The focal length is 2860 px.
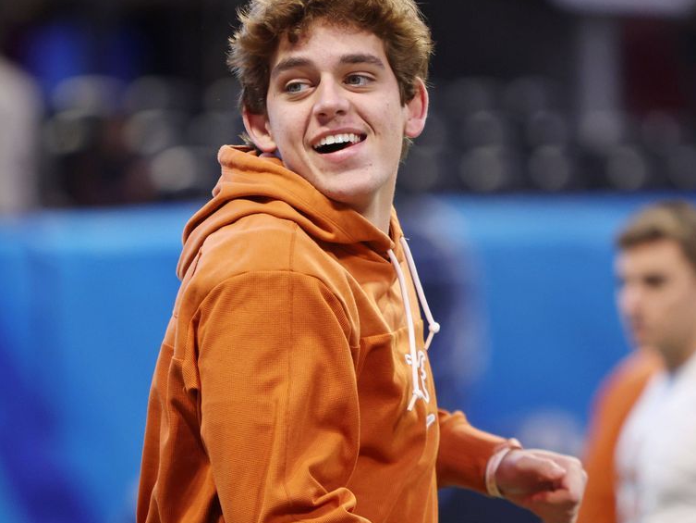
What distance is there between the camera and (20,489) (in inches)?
419

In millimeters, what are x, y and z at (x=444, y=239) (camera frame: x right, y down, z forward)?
(416, -96, 12384)

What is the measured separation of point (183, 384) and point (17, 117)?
1114 centimetres

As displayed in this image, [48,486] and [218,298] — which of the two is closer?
[218,298]

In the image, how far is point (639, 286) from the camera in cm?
906

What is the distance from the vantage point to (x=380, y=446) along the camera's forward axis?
448 cm

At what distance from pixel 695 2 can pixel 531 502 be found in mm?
29666

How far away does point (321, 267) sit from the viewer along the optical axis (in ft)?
13.9

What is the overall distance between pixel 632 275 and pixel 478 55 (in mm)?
22130

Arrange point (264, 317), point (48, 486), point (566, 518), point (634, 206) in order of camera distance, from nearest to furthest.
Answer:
point (264, 317) → point (566, 518) → point (48, 486) → point (634, 206)

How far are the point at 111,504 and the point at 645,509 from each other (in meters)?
3.15

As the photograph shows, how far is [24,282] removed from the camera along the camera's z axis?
423 inches

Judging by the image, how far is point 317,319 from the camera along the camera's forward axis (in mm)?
4113

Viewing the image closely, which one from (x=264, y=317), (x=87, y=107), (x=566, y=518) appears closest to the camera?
(x=264, y=317)

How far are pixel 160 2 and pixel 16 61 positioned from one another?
5623 mm

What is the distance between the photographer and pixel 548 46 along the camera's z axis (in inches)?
1223

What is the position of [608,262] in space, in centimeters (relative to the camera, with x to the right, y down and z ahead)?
(122, 0, 1337)

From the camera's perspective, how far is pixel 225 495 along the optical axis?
4056 millimetres

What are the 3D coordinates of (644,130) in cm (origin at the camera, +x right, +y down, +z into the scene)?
(245, -109, 2368)

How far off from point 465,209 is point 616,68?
64.6 ft

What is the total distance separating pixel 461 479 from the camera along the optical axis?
207 inches

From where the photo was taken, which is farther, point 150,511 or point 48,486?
point 48,486

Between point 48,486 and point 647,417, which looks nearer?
point 647,417
